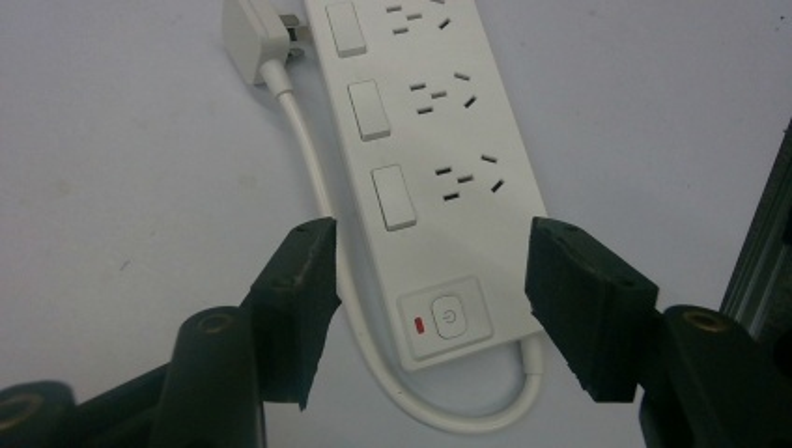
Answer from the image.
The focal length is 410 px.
True or false: from the camera, it is false that the small red indicator at pixel [421, 327] is right of the white plug at pixel [253, 30]?
False

Sweeping your eyes across the image from left to right, which do you reach first, the small red indicator at pixel [421, 327] or the white plug at pixel [253, 30]?
The white plug

